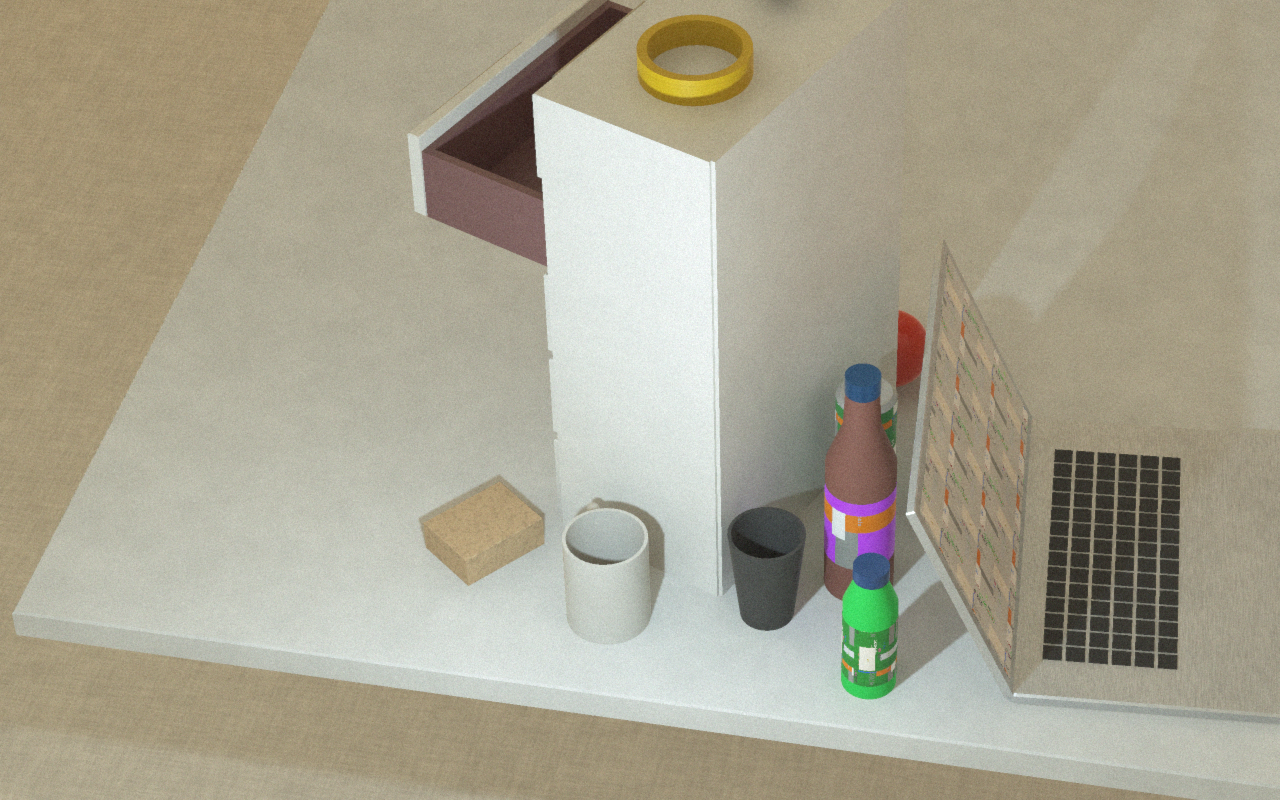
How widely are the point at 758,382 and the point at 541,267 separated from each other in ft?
1.640

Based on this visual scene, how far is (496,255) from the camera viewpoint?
3.088m

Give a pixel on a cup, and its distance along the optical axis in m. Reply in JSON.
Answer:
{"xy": [766, 565], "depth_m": 2.624}

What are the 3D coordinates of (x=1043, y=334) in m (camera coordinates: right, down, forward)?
(0.378, -0.061, 2.973)

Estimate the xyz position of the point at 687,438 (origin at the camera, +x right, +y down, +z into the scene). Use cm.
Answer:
(3.9, 3.2, 262.2)

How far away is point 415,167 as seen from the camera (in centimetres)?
264.7

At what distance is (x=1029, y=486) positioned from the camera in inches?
110.11

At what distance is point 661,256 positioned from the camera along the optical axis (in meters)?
2.512

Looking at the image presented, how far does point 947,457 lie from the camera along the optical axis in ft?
8.533

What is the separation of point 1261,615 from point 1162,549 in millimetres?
110

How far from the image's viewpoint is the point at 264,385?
9.678 ft

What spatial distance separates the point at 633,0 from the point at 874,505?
0.960 metres

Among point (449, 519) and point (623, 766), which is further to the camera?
point (623, 766)

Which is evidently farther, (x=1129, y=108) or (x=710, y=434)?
(x=1129, y=108)

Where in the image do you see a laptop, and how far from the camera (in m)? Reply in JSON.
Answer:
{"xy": [1094, 539], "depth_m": 2.742}

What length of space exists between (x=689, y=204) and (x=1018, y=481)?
48.5 cm

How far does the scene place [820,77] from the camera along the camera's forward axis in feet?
8.254

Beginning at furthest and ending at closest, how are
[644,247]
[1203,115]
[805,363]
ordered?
1. [1203,115]
2. [805,363]
3. [644,247]

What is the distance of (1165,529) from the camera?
2750mm
